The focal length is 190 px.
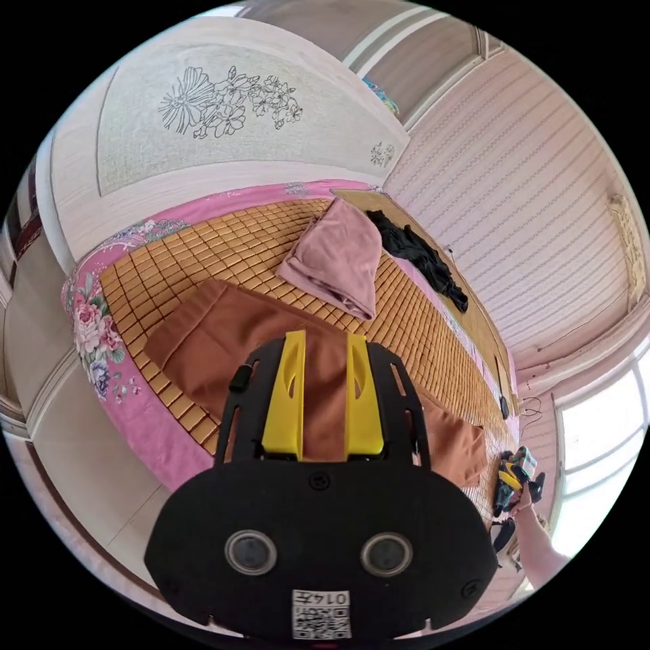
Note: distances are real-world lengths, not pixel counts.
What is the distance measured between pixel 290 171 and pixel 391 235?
1.572ft

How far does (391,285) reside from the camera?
615mm

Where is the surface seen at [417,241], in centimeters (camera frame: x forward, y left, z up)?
(81.9, -45.3, 44.4)

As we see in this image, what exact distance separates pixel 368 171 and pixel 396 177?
51.0 cm

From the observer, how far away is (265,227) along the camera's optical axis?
437 mm

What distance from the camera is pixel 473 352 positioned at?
80.1cm

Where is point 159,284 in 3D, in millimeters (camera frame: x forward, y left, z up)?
(252, 294, 83)

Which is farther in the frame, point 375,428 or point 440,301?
point 440,301

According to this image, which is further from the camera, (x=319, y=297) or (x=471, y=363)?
(x=471, y=363)

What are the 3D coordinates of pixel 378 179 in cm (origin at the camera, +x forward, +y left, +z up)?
(112.5, -39.1, 113.7)

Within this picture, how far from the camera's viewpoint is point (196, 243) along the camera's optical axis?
0.322 m

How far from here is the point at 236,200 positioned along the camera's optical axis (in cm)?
43.3

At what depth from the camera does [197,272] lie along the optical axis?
11.85 inches

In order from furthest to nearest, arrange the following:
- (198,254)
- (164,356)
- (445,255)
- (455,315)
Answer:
1. (445,255)
2. (455,315)
3. (198,254)
4. (164,356)

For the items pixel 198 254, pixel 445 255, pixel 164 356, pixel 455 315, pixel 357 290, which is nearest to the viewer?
pixel 164 356

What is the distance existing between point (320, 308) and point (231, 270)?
0.671 ft

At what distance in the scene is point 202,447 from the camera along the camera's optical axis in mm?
201

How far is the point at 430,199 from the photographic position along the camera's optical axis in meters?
1.203

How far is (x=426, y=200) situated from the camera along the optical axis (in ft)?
4.037

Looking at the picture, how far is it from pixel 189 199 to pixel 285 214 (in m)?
0.279

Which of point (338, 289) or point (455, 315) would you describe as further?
point (455, 315)

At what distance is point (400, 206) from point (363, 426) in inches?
72.01

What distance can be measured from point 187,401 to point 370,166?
1.390m
